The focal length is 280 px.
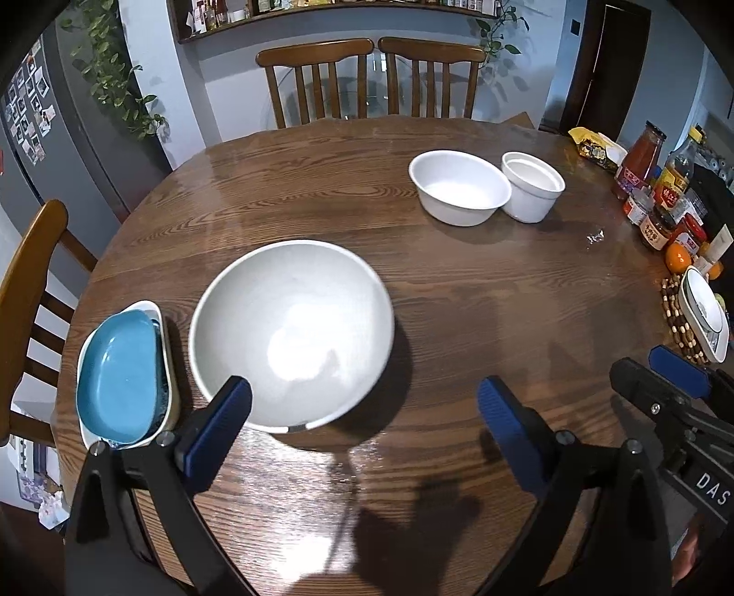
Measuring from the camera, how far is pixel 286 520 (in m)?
0.15

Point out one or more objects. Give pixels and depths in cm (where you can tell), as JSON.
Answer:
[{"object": "white dish", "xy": [168, 367], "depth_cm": 18.4}, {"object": "blue dish", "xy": [119, 378]}, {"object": "large white bowl", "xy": [291, 335], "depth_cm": 22.7}]

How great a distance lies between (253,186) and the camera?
1.146 ft

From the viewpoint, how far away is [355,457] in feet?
0.58

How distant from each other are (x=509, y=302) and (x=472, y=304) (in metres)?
0.04

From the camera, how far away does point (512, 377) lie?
20.3 centimetres

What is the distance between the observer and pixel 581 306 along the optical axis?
0.24m

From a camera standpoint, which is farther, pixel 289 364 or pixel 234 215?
pixel 234 215

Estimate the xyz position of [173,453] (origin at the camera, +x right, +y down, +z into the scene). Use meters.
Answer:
(-0.057, 0.045, 0.059)

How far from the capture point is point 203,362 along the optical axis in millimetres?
160

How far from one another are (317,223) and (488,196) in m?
0.20

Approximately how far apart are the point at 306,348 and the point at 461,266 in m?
0.16

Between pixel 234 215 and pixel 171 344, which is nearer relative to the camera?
pixel 171 344

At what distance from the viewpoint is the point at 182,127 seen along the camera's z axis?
0.86 m

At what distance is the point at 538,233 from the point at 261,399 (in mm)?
341

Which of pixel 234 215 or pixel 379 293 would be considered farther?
pixel 234 215

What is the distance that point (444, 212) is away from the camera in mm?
268

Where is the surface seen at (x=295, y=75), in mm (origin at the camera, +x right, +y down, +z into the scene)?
(-278, -847, 789)
